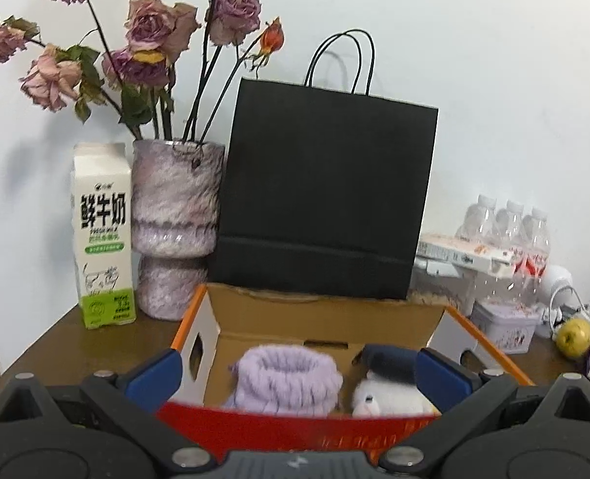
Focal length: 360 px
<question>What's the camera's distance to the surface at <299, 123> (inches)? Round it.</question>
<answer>17</answer>
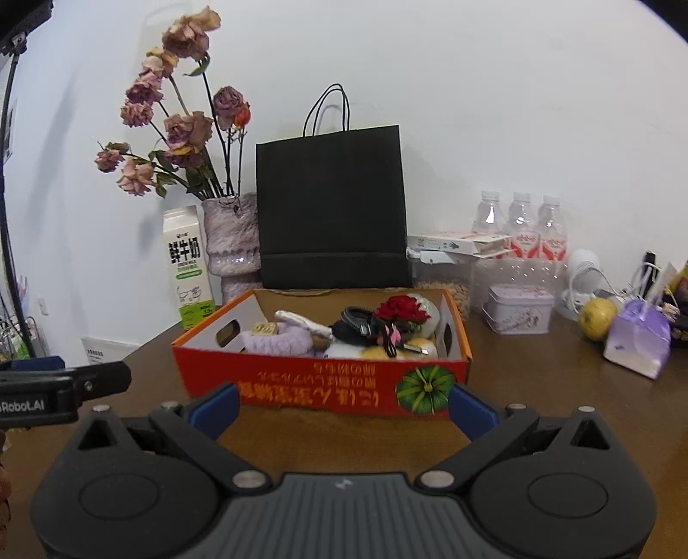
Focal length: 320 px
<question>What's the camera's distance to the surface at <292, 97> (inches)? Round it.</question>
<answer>21</answer>
